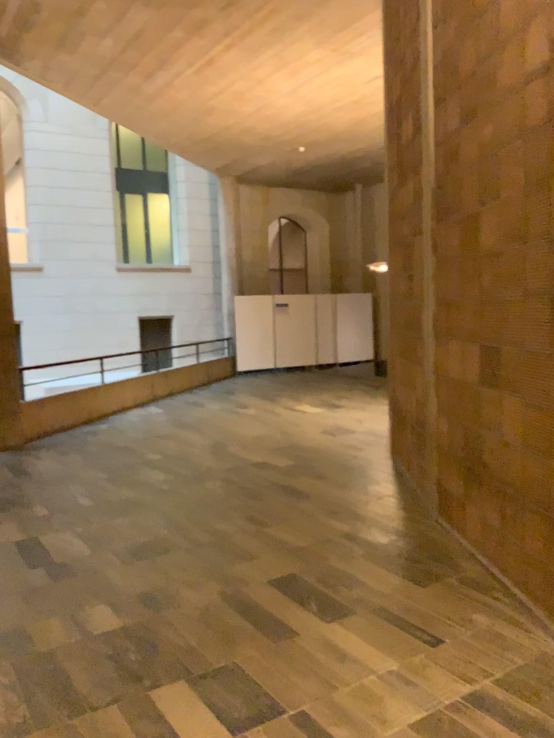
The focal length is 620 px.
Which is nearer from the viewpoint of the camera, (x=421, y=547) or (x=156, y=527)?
(x=421, y=547)

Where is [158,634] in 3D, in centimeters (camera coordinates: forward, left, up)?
(298, 58, -129)

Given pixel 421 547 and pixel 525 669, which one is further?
pixel 421 547

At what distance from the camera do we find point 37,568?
12.5ft

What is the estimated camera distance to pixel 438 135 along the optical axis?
13.3 feet

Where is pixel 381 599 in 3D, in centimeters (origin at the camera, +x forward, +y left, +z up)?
(326, -54, -123)

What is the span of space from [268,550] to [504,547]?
146cm

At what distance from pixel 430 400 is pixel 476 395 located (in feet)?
2.84

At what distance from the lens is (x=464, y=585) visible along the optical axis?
337 centimetres

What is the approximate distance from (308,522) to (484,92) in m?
2.96

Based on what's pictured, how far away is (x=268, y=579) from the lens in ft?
11.6

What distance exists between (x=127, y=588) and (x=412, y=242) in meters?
3.05

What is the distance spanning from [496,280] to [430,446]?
1.61 m

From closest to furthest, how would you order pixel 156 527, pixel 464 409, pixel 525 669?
pixel 525 669
pixel 464 409
pixel 156 527

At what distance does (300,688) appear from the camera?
8.29 feet

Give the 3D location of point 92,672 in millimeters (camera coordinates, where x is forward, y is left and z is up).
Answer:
(2699, 812, -1333)

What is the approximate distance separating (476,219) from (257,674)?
259cm

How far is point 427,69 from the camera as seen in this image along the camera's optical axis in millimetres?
4176

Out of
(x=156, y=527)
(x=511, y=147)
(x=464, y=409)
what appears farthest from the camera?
(x=156, y=527)

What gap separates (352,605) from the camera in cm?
320

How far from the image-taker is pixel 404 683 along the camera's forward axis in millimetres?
2541

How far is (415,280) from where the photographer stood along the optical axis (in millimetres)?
4598
